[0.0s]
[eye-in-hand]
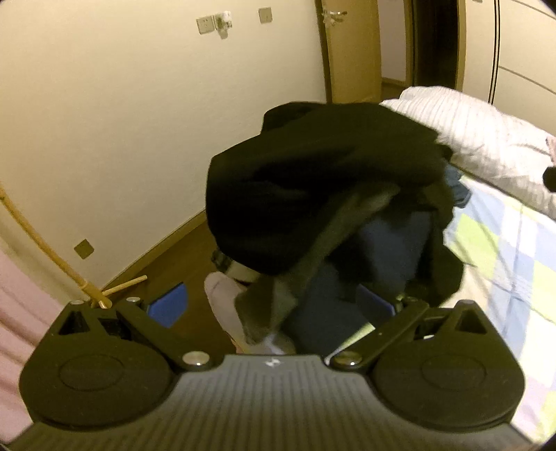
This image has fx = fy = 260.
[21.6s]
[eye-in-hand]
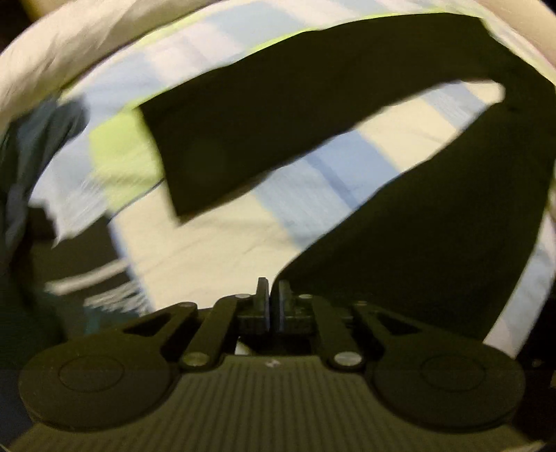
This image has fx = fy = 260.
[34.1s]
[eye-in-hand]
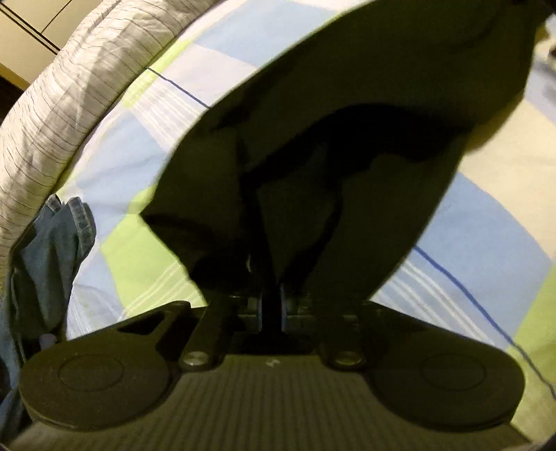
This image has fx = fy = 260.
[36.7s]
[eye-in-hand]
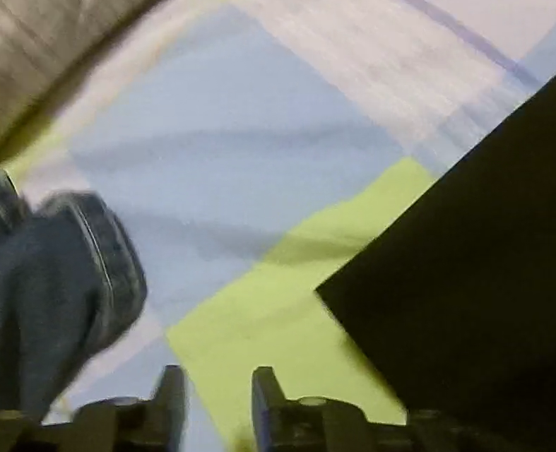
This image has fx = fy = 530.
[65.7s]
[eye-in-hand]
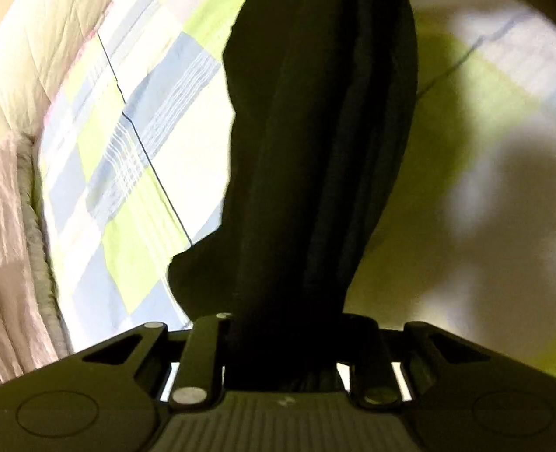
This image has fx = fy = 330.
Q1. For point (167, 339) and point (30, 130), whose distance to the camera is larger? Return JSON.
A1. {"value": "point (30, 130)"}

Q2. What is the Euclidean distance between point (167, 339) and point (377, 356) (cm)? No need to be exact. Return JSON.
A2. {"value_cm": 6}

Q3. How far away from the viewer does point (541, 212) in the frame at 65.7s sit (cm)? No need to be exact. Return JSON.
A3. {"value_cm": 17}

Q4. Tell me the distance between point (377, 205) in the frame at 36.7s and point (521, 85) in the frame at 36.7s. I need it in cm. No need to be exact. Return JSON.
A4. {"value_cm": 9}

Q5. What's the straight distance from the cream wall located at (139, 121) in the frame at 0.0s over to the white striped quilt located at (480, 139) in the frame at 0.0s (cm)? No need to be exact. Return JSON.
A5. {"value_cm": 110}

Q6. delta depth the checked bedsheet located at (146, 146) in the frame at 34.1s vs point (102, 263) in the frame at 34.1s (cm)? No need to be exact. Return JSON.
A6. {"value_cm": 4}

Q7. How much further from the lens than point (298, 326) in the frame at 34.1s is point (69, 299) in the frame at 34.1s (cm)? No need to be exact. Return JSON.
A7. {"value_cm": 14}

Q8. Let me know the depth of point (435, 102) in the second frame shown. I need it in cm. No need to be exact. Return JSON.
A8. {"value_cm": 30}

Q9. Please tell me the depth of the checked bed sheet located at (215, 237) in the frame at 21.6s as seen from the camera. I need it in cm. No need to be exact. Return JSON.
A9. {"value_cm": 25}

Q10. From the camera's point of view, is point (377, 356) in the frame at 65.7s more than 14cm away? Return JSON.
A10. {"value": false}

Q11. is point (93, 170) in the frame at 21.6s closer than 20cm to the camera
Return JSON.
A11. {"value": false}

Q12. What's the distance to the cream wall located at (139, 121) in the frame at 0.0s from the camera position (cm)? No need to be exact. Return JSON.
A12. {"value_cm": 75}

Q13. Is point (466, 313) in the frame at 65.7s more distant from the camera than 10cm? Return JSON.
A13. {"value": true}

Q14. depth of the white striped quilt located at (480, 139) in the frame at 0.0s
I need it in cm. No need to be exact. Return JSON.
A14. {"value_cm": 56}

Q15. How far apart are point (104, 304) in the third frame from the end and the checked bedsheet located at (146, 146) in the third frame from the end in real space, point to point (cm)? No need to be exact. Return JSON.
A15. {"value_cm": 20}

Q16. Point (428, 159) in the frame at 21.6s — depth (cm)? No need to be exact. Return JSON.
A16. {"value_cm": 26}

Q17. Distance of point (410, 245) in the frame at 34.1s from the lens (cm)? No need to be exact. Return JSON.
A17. {"value_cm": 15}

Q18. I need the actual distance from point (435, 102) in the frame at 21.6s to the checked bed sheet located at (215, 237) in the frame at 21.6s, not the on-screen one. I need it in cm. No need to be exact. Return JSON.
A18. {"value_cm": 36}

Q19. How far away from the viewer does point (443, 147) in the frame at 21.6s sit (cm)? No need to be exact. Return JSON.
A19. {"value_cm": 27}

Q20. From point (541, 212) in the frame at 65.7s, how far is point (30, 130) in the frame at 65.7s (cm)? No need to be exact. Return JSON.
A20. {"value_cm": 116}

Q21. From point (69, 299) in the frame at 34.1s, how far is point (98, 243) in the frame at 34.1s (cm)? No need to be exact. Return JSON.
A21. {"value_cm": 9}

